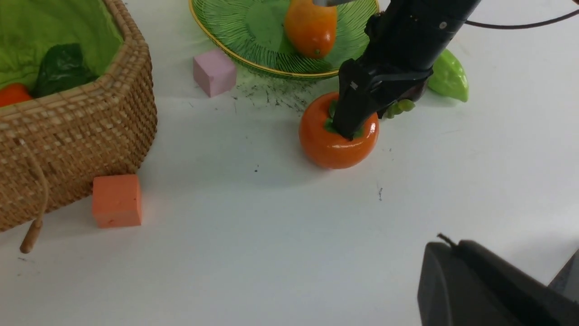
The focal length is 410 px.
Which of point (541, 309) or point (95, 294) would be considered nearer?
point (541, 309)

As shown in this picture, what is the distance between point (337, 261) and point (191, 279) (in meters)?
0.140

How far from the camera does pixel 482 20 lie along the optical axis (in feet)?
2.206

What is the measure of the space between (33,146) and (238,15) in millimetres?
342

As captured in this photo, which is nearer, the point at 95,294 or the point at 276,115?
the point at 95,294

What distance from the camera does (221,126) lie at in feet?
1.491

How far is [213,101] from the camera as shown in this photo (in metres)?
0.467

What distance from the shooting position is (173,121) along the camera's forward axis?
442 mm

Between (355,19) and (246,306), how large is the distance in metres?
0.395

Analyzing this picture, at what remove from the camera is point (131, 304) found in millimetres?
339

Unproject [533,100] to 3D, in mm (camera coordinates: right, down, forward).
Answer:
(354, -99, 603)

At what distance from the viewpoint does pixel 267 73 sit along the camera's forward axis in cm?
47.7

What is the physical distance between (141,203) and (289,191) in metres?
0.147

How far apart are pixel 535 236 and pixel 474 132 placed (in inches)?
5.95

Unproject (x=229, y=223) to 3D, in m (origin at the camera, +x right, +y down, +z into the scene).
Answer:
(-0.061, 0.055, 0.399)

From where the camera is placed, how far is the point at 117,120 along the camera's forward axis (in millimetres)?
313

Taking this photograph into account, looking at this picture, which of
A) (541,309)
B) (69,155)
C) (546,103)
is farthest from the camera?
(546,103)

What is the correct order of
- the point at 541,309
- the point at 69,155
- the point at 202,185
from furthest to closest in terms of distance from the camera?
the point at 202,185
the point at 69,155
the point at 541,309

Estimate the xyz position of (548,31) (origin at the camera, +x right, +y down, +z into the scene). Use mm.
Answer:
(451, -242, 723)

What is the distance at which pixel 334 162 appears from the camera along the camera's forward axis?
1.362 ft

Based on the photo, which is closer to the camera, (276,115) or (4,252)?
(4,252)

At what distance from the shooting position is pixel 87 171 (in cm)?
34.2

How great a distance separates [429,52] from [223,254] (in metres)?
0.254
